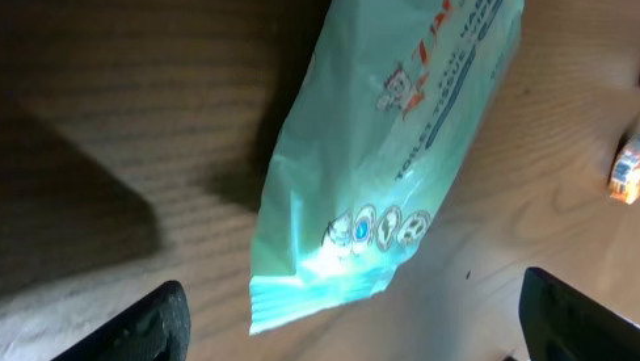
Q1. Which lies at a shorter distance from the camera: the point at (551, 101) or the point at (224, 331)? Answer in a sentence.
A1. In the depth comparison of the point at (551, 101) and the point at (224, 331), the closer one is the point at (224, 331).

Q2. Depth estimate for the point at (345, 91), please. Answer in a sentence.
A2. The point at (345, 91) has a depth from the camera of 97 mm.

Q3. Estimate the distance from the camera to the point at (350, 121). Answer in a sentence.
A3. The range from the camera to the point at (350, 121) is 97 mm.

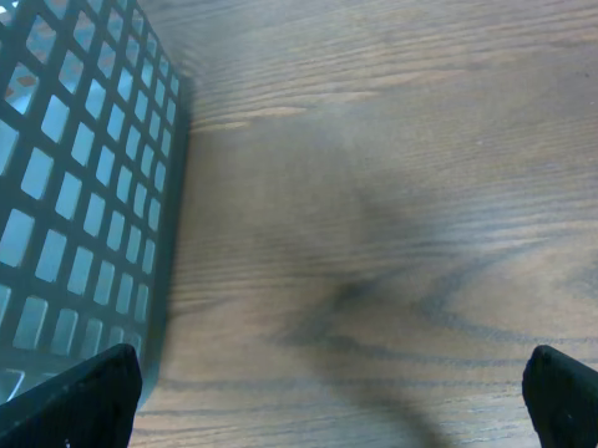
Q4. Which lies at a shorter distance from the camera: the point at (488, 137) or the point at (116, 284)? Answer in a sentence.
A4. In the depth comparison of the point at (488, 137) and the point at (116, 284), the closer one is the point at (116, 284).

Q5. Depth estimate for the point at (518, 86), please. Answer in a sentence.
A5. The point at (518, 86) has a depth from the camera of 352 mm.

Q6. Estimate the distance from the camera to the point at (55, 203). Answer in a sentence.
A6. The range from the camera to the point at (55, 203) is 226 mm.

